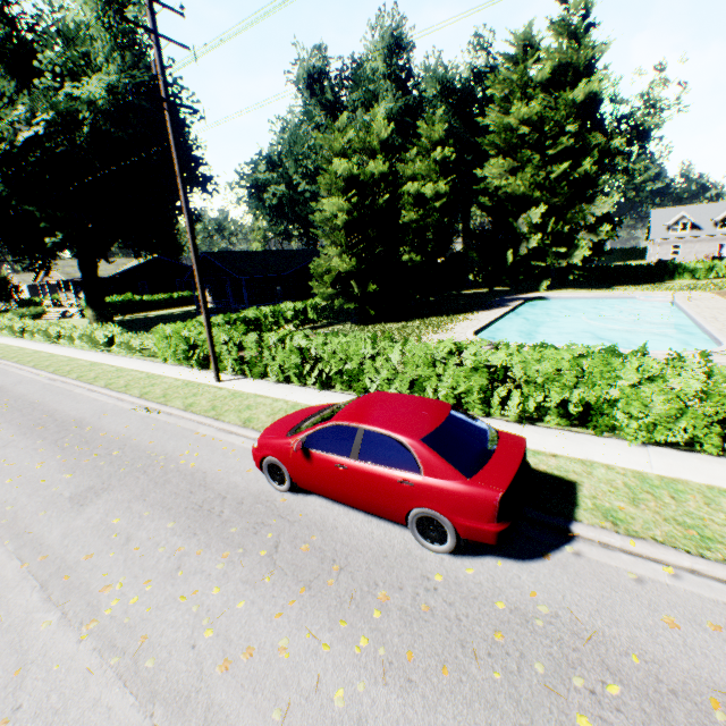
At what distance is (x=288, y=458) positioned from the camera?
6.21m

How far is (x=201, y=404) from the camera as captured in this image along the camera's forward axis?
11133mm

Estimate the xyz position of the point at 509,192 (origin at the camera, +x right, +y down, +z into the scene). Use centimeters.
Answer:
(1405, -1633, 3472)

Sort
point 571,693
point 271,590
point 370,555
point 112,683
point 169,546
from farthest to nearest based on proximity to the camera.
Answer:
point 169,546
point 370,555
point 271,590
point 112,683
point 571,693

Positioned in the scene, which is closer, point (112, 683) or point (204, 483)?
point (112, 683)

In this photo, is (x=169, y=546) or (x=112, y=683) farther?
(x=169, y=546)

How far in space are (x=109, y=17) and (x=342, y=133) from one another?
48.9 feet

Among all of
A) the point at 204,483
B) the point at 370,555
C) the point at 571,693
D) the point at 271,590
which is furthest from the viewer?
the point at 204,483

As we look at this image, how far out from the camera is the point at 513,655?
368 cm

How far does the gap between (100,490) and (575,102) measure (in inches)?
1659

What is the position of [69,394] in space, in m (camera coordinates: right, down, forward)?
(-10.91, 1.16, 13.50)

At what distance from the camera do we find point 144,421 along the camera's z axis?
1042cm

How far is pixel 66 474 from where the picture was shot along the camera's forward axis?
777cm

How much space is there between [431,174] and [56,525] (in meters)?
35.1

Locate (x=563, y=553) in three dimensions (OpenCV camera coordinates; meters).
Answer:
(2.70, 2.56, 4.89)

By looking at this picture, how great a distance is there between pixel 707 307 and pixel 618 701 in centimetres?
2655

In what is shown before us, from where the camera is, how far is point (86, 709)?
3.47 m

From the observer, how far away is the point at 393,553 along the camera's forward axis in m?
5.09

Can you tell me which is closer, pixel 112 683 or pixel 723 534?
pixel 112 683

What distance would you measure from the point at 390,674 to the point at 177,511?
14.7ft

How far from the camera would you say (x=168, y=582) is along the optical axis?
4.84 metres

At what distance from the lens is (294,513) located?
19.9ft

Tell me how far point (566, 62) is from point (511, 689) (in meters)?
44.0
